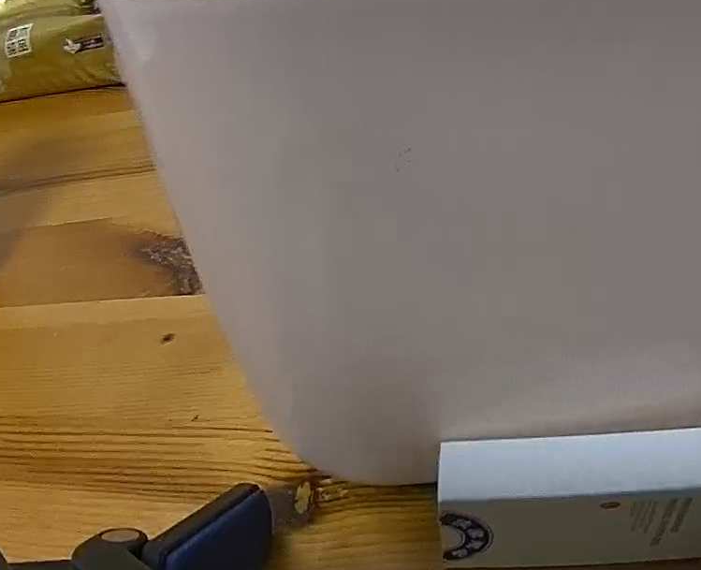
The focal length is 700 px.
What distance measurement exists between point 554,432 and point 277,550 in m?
0.068

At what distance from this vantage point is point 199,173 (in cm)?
9.7

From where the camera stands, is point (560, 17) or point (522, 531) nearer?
point (560, 17)

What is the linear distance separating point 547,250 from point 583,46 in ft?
0.106

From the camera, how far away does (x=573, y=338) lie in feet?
0.358

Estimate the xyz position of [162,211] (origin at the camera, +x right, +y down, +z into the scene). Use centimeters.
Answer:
(-7.3, -2.8, 26.2)

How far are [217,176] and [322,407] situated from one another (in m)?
0.052

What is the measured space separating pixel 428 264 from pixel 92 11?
0.330 meters

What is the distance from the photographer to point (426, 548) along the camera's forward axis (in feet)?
0.478

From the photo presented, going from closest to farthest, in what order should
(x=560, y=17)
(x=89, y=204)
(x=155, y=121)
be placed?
(x=560, y=17), (x=155, y=121), (x=89, y=204)

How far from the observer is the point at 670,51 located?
0.071m

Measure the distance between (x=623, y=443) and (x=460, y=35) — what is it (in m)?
0.087

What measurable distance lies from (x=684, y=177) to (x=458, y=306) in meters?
0.038

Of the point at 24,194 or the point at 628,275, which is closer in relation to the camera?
the point at 628,275

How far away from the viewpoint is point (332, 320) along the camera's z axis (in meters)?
0.109

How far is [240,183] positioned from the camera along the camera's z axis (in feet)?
0.306

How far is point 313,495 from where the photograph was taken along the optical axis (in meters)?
0.161

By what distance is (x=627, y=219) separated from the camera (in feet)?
0.297

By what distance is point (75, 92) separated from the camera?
1.239 ft

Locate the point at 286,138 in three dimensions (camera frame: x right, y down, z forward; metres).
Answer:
(-0.008, -0.018, 0.084)

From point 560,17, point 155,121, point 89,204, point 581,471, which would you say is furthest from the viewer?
point 89,204

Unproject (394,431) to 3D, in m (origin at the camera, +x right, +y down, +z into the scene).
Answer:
(0.008, 0.028, 0.131)

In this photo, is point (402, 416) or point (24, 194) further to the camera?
point (24, 194)
